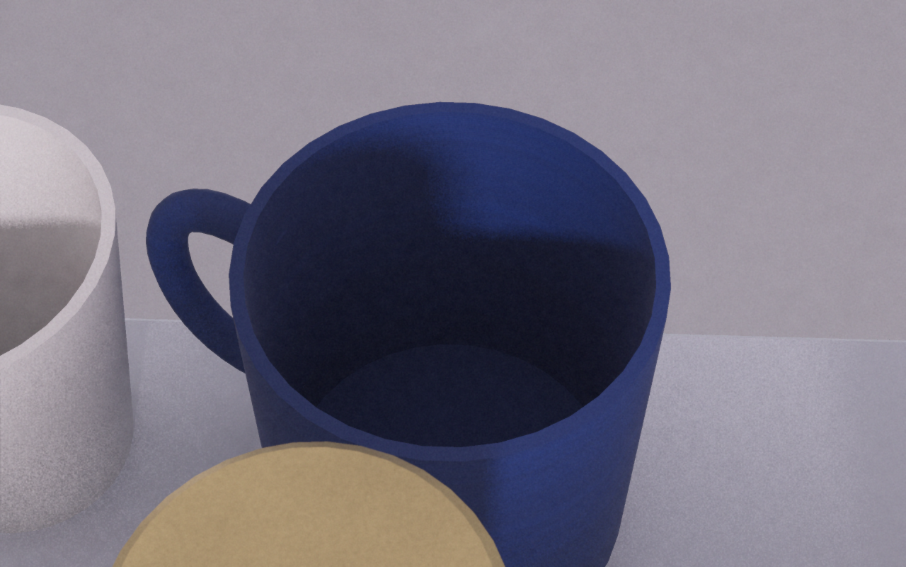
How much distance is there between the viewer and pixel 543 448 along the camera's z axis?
10.57 inches

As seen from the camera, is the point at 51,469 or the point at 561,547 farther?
the point at 51,469

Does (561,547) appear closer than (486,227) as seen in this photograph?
Yes

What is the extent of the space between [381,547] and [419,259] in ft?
0.541

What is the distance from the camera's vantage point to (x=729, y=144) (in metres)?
1.342

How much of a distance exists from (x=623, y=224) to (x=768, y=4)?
1.207m

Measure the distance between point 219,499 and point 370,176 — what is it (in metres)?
0.135

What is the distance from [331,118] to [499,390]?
1.002 meters

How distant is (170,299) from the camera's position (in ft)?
1.160

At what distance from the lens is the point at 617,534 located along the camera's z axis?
36.1 cm

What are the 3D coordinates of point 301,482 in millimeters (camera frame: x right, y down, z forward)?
(-22, 29, 206)

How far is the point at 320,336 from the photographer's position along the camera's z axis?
36.1 centimetres

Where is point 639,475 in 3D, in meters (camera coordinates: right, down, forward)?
(0.049, 0.050, 0.374)

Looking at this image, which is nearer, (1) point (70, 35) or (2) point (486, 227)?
(2) point (486, 227)

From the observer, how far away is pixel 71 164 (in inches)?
12.86

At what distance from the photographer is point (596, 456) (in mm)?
287

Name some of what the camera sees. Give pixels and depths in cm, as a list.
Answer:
- mug (445, 311): 38.0 cm

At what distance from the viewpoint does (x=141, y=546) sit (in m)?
0.200
